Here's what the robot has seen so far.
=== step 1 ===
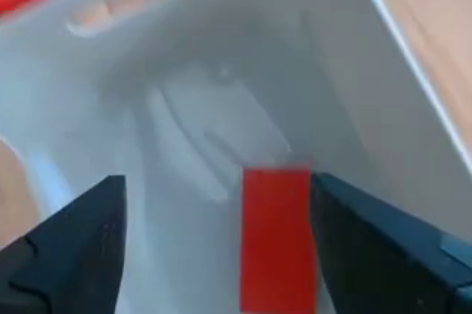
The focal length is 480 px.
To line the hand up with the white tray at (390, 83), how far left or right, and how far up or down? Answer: 2.4 inches to the right; 0.3 inches up.
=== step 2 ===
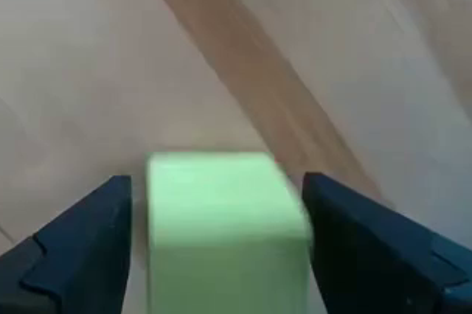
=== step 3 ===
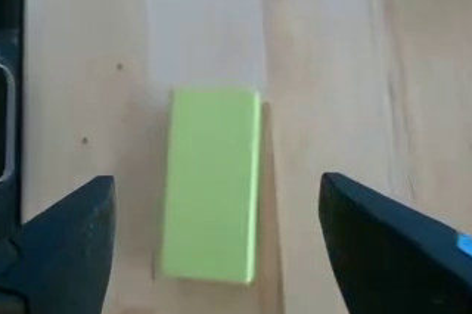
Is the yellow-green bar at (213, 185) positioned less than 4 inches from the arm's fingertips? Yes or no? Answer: Yes.
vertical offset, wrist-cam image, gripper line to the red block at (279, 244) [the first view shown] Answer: 2.6 inches down.
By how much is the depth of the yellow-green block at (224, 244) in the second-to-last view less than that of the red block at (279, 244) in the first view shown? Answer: 4.2 inches.
